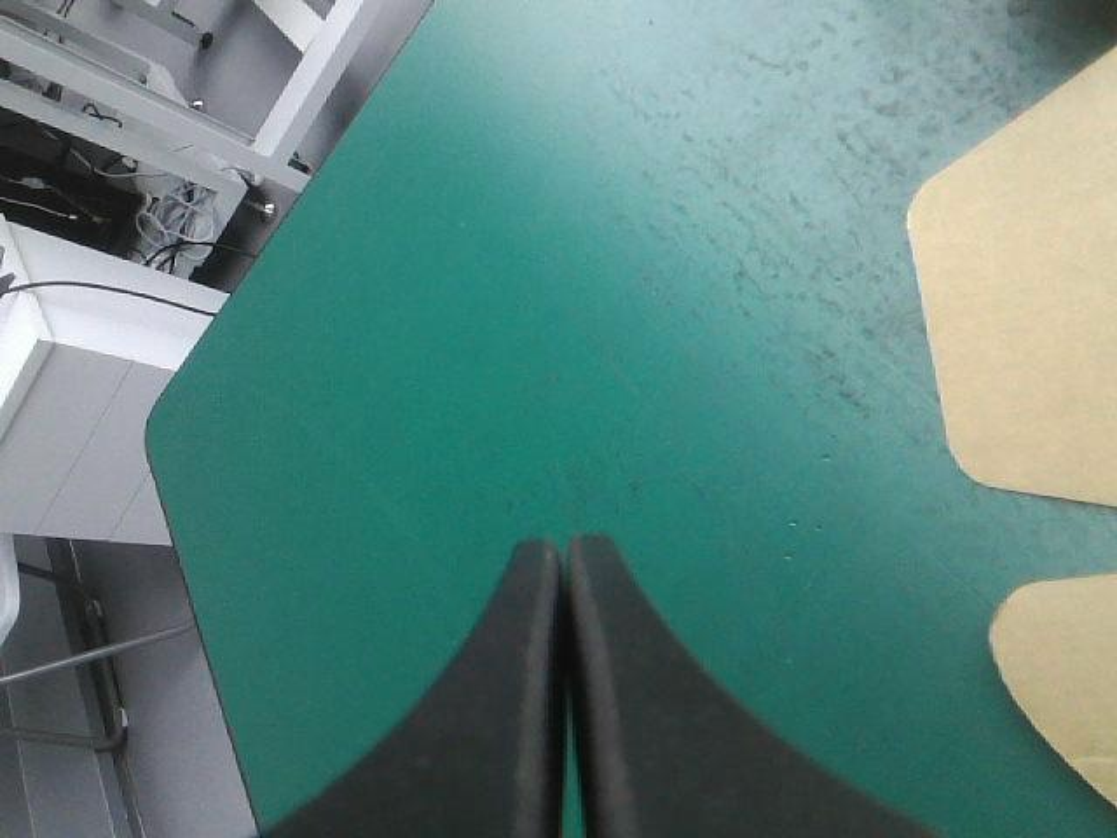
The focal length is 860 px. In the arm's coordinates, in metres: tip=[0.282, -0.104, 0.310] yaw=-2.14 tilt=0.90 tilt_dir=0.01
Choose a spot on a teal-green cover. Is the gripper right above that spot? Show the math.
Teal-green cover: pixel (526, 262)
Going straight down, the gripper lands at: (956, 649)
Gap right in the picture ≈ -0.183 m
Gap up in the picture ≈ 0.212 m
Picture right, in the arm's axes = (cos(yaw), sin(yaw)) = (cos(-2.14), sin(-2.14)) = (-0.539, -0.842)
Picture up, in the arm's axes = (-sin(yaw), cos(yaw)) = (0.842, -0.539)
Move = gap right × picture right + gap up × picture up = -0.183 × (-0.539, -0.842) + 0.212 × (0.842, -0.539) = (0.277, 0.040) m
New position = tip + move = (0.282, -0.104) + (0.277, 0.040) = (0.559, -0.064) m
Length of the move = √(0.277² + 0.040²) = 0.280 m
Lined up (within 0.02 m)? 0.280 ≥ 0.02, so no
